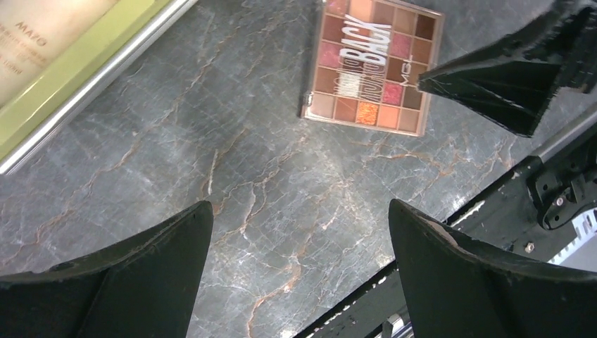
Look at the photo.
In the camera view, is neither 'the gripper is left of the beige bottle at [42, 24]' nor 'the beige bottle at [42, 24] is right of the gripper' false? no
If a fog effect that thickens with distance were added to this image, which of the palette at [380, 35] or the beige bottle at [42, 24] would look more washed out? the palette
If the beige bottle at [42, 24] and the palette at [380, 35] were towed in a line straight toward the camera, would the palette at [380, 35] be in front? no
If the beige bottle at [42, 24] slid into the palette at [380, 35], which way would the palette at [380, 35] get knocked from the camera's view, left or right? right
